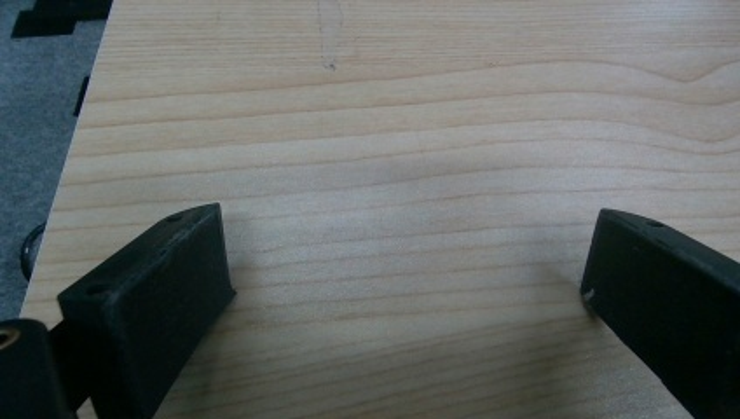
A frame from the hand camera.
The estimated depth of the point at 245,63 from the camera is 13 cm.
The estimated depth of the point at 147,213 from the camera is 11 cm.
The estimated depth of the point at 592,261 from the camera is 9 cm.
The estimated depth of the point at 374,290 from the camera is 10 cm.
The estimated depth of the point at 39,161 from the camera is 85 cm.
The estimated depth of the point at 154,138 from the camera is 12 cm.
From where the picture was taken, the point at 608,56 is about 13 cm away.
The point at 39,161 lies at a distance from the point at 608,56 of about 110 cm.
